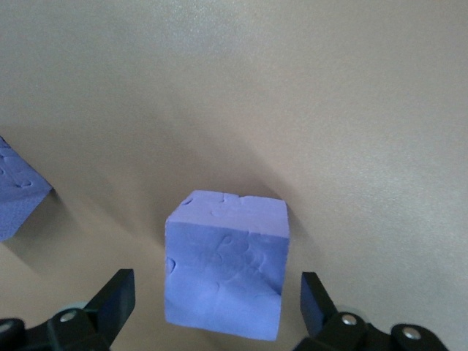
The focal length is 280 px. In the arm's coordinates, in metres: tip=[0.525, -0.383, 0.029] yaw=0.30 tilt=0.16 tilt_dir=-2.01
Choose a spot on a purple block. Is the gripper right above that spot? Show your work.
Purple block: at (226, 267)
Where the gripper would land: (218, 285)
Offset right in the picture ≈ 0.008 m
Offset up in the picture ≈ 0.026 m
Picture right, in the arm's axes = (cos(yaw), sin(yaw)) = (cos(0.30), sin(0.30)) = (0.955, 0.296)
Picture up, in the arm's axes = (-sin(yaw), cos(yaw)) = (-0.296, 0.955)
Move = offset right · picture right + offset up · picture up = 0.008 · (0.955, 0.296) + 0.026 · (-0.296, 0.955) = (0.000, 0.027) m
Goal = tip + move = (0.525, -0.383) + (0.000, 0.027) = (0.525, -0.356) m
Length of the move = √(0.000² + 0.027²) = 0.027 m
Lined up (within 0.02 m)? 0.027 ≥ 0.02, so no
